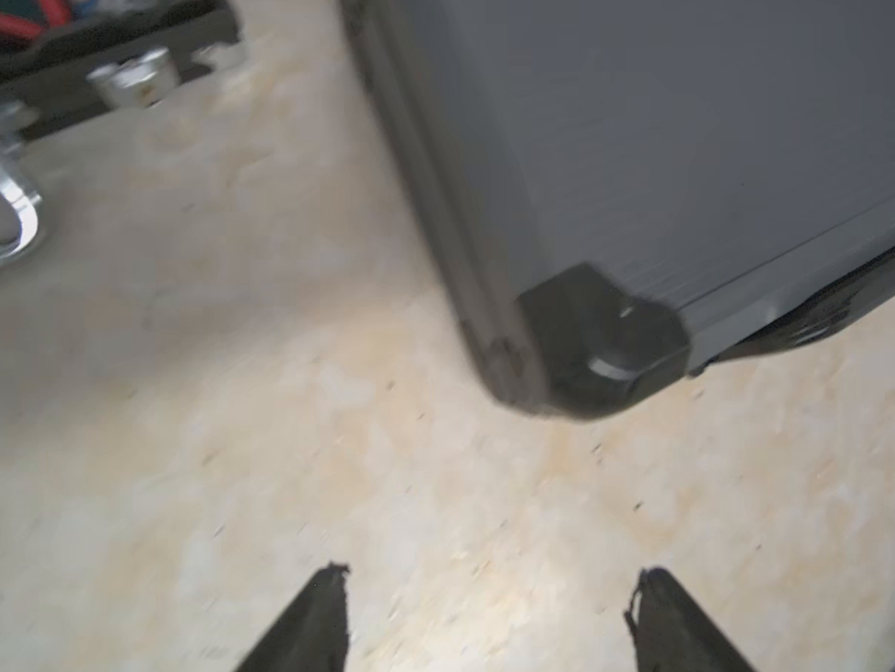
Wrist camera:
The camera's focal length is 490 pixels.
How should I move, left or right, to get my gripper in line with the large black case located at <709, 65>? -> Right
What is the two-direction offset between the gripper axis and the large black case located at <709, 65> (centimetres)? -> 8.9 centimetres right, 7.4 centimetres up
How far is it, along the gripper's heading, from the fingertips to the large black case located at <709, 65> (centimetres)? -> 13.7 centimetres
